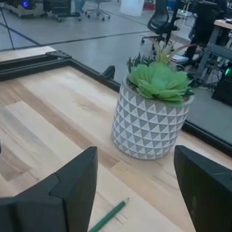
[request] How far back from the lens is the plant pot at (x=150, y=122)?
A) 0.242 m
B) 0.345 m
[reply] B)
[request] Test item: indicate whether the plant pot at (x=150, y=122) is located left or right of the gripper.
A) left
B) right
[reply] B)
